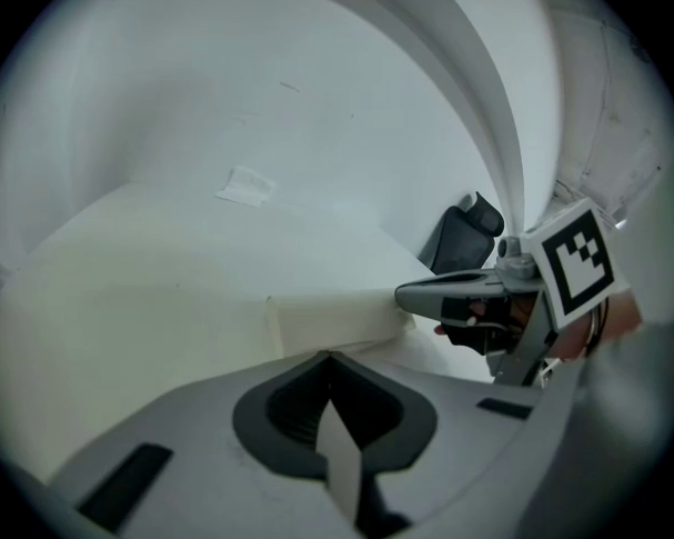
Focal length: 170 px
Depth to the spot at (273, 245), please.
24.7 cm or so.
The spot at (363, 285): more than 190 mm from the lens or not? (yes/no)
Yes.
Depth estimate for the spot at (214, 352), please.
It's about 10.0 cm away.
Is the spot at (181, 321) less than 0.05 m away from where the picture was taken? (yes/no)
No.
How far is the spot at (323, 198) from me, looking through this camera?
Depth: 47.9 cm.
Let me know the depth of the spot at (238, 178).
About 34.3 cm from the camera.
